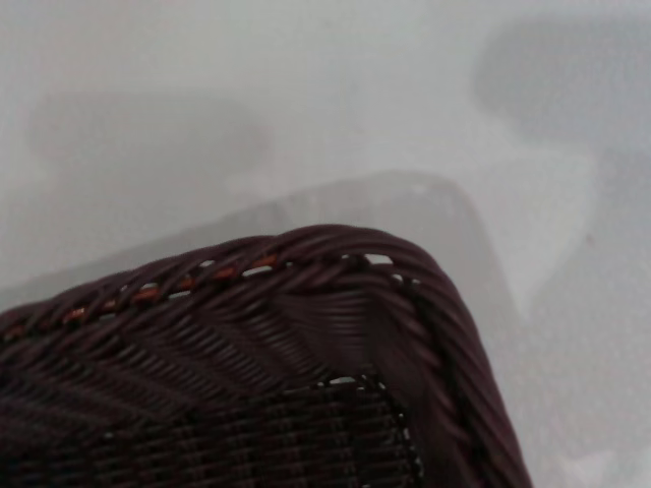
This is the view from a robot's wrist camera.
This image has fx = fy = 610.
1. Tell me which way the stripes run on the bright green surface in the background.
The surface is plain and whitish, not green or striped.
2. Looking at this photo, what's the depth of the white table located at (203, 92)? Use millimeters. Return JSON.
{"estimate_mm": 275}
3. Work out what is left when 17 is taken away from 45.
28
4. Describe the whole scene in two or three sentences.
A dark brown woven basket with a braided rim fills the lower part of the view, with one rounded corner showing. It rests on a plain whitish surface marked by several soft grey shadows. The part of its interior that can be seen looks empty.
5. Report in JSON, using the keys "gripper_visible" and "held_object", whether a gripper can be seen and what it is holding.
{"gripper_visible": false, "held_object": null}
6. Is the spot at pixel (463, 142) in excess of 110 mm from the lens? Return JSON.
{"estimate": true}
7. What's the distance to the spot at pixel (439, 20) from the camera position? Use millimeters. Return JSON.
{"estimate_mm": 269}
